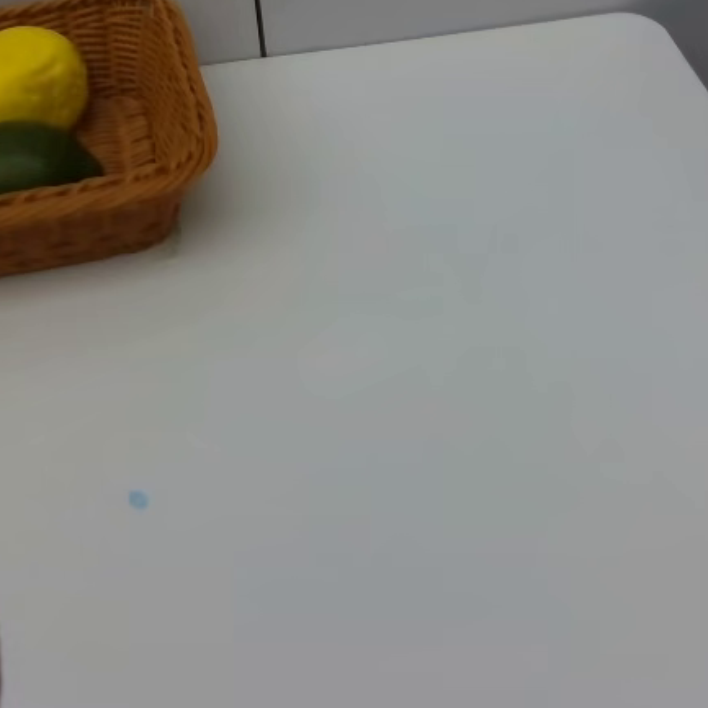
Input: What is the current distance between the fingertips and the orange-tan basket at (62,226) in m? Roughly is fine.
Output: About 0.40 m
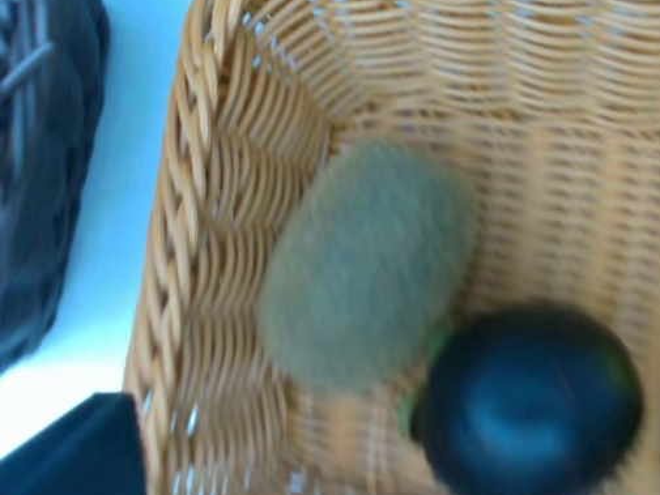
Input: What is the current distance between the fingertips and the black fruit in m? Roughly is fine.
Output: About 0.08 m
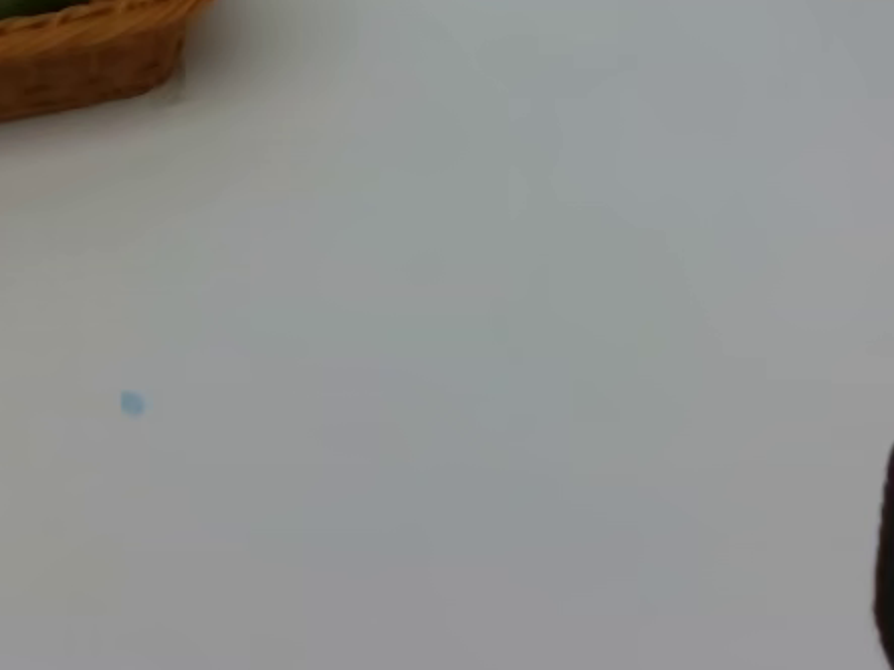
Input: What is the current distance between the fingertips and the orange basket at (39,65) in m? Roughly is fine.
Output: About 0.40 m
